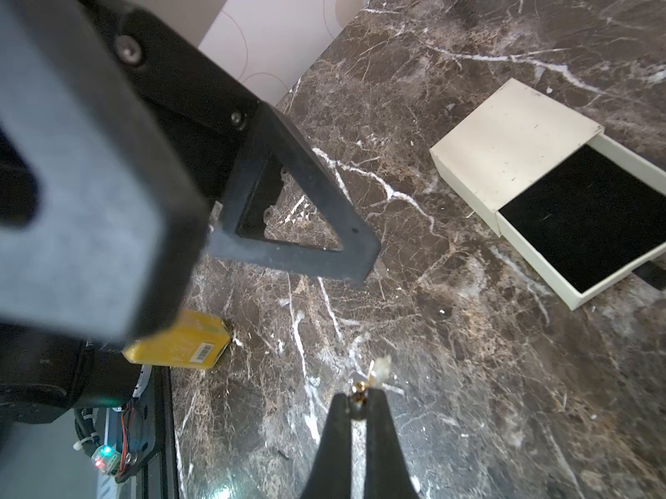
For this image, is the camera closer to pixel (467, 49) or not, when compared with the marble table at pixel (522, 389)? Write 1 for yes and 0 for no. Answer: 0
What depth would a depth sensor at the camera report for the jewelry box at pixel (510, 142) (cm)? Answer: 18.4 cm.
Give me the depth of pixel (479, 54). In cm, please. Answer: 27.6 cm.
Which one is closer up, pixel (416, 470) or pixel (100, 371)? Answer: Pixel (416, 470).
